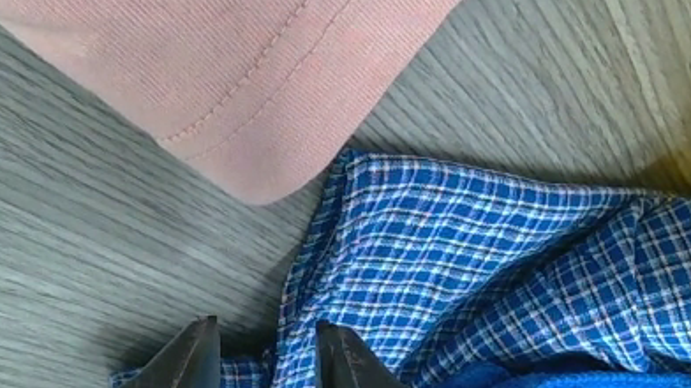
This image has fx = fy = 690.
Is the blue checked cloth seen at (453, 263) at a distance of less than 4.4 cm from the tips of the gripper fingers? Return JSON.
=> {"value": false}
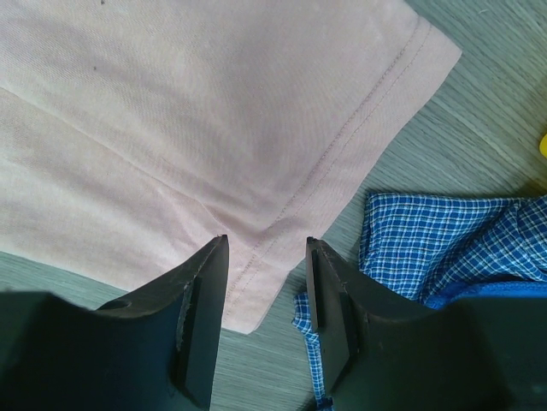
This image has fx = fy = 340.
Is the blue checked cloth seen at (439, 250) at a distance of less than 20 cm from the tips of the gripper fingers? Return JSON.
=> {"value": true}
